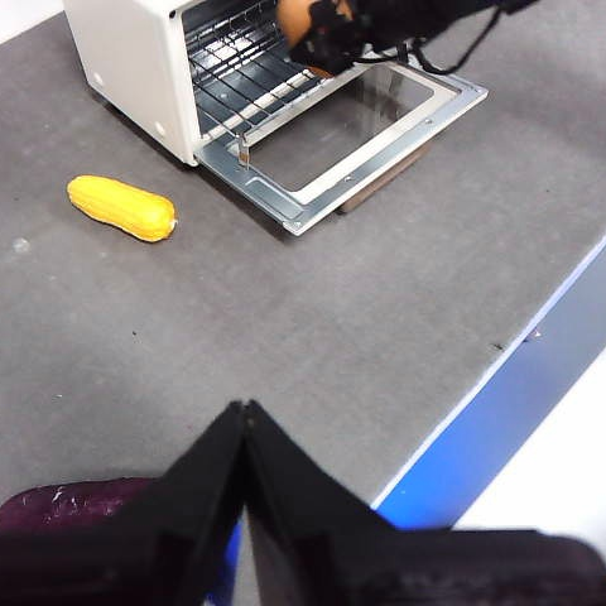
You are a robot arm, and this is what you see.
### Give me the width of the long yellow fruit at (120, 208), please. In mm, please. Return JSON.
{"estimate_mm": 46}

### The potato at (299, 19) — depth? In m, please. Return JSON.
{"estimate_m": 0.495}

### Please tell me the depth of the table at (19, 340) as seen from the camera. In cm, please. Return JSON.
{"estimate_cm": 54.0}

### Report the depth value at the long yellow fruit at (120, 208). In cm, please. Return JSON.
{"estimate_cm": 57.8}

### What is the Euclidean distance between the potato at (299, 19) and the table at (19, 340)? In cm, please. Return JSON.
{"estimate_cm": 38.3}

